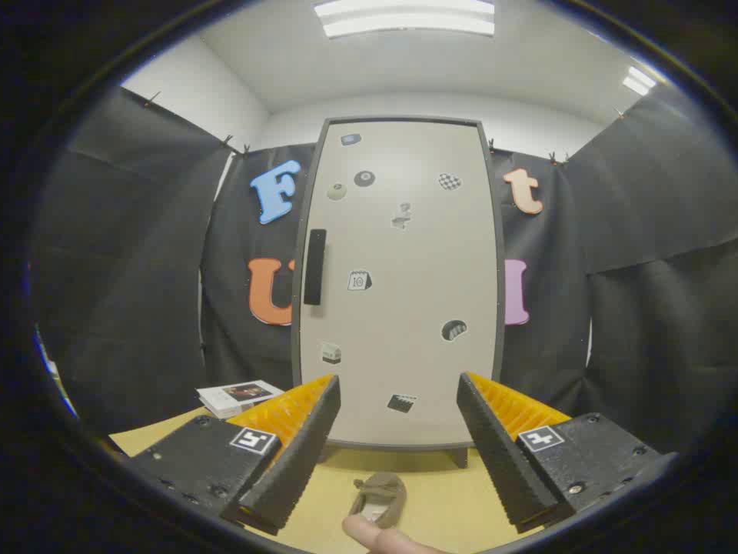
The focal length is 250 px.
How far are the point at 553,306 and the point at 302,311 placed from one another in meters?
1.009

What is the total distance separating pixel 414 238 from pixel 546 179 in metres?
1.035

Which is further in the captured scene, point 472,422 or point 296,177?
point 296,177

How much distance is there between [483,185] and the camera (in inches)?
17.29

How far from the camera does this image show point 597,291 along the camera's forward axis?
718 mm

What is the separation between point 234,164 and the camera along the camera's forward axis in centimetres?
117.9

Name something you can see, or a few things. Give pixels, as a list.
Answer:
- yellow counter (446, 500)
- draped black cloth wall (123, 292)

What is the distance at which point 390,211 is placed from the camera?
0.458 metres

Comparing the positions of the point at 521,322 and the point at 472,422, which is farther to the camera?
the point at 521,322

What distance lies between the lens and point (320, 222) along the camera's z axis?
0.482m

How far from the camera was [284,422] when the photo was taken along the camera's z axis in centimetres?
8.8

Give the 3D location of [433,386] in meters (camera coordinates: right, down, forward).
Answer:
(0.115, 0.231, 0.402)

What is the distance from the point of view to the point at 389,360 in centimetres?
42.1

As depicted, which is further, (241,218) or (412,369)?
(241,218)

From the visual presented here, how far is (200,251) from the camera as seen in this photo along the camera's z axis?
1.130m

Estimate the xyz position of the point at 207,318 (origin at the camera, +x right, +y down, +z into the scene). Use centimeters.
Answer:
(-84.3, 24.1, 105.9)

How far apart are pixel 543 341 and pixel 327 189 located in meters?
1.061

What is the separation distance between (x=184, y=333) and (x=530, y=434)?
1.415 meters
